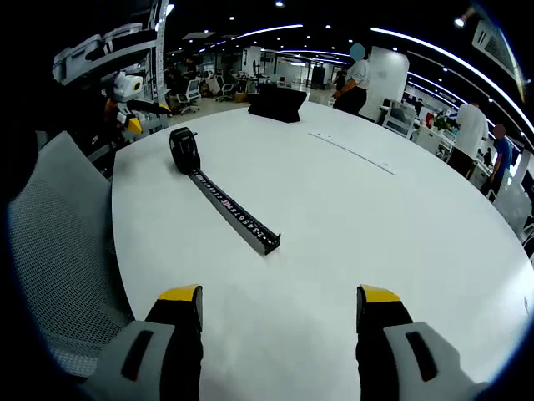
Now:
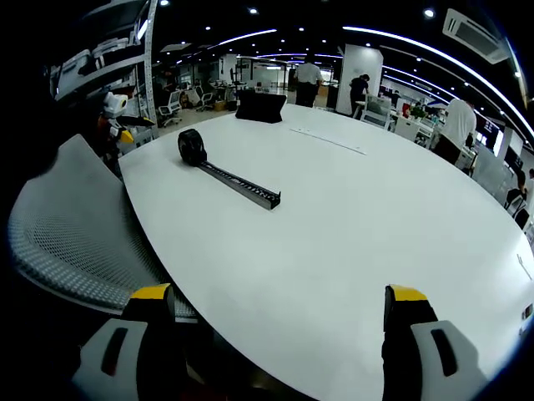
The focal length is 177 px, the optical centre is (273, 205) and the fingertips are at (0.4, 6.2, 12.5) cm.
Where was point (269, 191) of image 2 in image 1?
[267, 229]
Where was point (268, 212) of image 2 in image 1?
[261, 259]
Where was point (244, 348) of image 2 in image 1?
out of view
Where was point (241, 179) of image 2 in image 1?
[234, 202]
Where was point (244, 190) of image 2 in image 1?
[235, 220]
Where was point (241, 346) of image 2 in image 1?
out of view
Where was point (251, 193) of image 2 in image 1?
[242, 227]
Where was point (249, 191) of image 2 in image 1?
[240, 224]
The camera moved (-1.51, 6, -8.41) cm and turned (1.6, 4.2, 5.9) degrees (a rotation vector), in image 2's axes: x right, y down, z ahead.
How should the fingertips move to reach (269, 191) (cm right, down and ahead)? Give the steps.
Same point in image 1: (267, 229)
Lens distortion: small
Corrected for the turn = (267, 229) rotated by (-1.6, -4.2, -5.9) degrees = (257, 235)
Shift in y = 235 - 191 = 44 px
Pixels from centre = 235 - 205 = 30 px
Depth = (focal length × move down - pixels from centre × move ahead) / shift = (177 × 6 - 30 × (-8.41)) / 44 = (1062 - (-252.3)) / 44 = 1314.3 / 44 = 29.9 cm
Right of the camera ≈ -0.6 cm
Down from the camera ≈ -2.2 cm
Offset = (right, down, depth) - fingertips = (-0.6, -2.2, 29.9) - (0.4, 6.2, 12.5) = (-1.0, -8.4, 17.4) cm
Is that point where the fingertips would close? no
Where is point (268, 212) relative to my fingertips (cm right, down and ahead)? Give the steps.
Same point in image 1: (261, 259)
Lens distortion: small
Corrected for the turn = (261, 259) rotated by (-1.6, -4.2, -5.9) degrees = (254, 266)
Shift in y = 266 - 212 = 54 px
Pixels from centre = 266 - 205 = 61 px
Depth = (focal length × move down - pixels from centre × move ahead) / shift = (177 × 6 - 61 × (-8.41)) / 54 = (1062 - (-513.01)) / 54 = 1575.01 / 54 = 29.2 cm
Right of the camera ≈ -0.7 cm
Down from the camera ≈ 1.3 cm
Offset = (right, down, depth) - fingertips = (-0.7, 1.3, 29.2) - (0.4, 6.2, 12.5) = (-1.1, -4.9, 16.7) cm
Is that point where the fingertips would close? no
